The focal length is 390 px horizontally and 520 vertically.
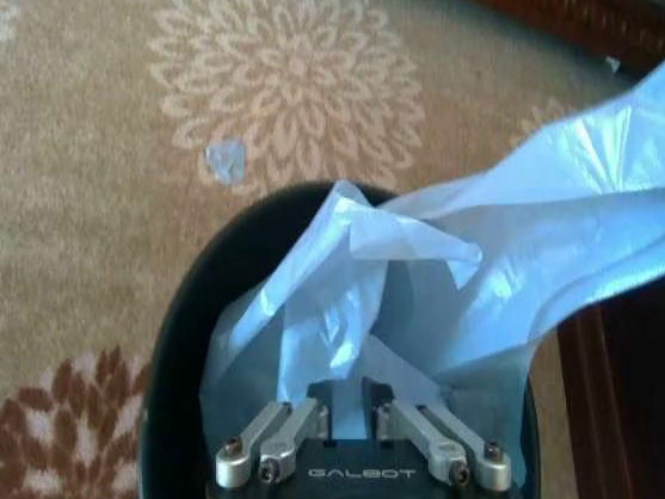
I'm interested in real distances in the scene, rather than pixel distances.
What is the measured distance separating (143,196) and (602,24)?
80.2cm

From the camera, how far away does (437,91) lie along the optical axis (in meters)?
0.700

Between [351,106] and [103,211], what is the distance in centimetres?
37.8

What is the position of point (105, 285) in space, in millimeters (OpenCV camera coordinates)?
(-263, 32, 445)

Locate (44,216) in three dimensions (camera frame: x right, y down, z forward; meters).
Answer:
(-0.338, -0.029, 0.452)

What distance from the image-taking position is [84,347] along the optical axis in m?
0.416

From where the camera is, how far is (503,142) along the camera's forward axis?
69.8cm

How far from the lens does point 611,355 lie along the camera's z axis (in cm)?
49.5

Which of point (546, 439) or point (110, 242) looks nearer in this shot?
point (110, 242)

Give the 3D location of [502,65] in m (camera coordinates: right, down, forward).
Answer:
(0.333, -0.271, 0.771)

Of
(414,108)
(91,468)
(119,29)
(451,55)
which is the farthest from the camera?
(451,55)

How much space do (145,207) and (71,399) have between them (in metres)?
0.187

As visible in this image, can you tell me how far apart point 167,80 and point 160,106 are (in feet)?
0.126

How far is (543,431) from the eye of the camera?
517 mm

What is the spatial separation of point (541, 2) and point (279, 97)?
47.9cm

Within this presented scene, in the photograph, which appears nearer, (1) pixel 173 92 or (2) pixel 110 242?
(2) pixel 110 242

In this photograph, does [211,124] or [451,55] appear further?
[451,55]

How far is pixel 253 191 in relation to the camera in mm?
537

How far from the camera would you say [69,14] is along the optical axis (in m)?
0.564

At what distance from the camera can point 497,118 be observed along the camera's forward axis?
2.345 ft

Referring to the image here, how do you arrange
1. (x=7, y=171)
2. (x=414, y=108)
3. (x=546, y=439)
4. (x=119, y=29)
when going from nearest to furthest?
(x=7, y=171), (x=546, y=439), (x=119, y=29), (x=414, y=108)

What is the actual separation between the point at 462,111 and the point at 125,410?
0.622 meters

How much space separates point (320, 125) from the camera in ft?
1.989
